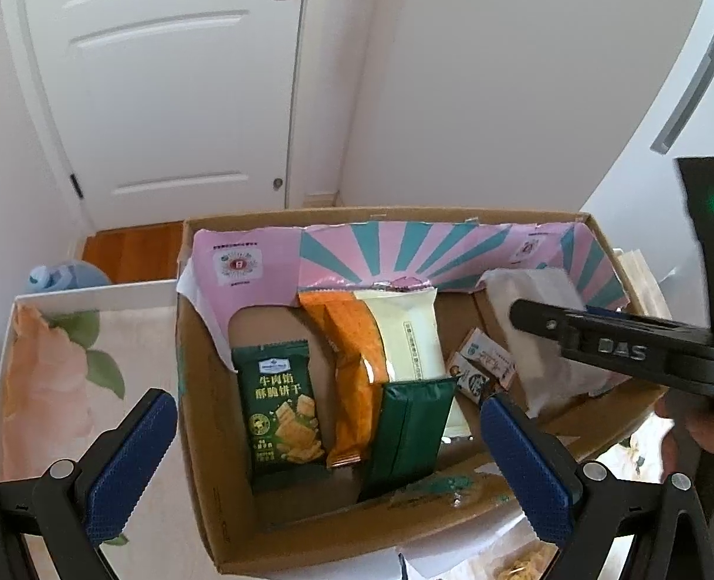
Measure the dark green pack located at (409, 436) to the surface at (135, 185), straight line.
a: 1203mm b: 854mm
a
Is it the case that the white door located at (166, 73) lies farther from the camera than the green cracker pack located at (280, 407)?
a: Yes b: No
a
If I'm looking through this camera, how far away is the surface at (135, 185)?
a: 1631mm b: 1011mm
b
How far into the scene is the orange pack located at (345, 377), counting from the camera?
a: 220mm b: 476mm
a
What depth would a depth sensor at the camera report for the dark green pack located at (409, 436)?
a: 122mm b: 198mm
b
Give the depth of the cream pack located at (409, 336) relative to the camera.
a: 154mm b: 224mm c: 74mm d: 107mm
b
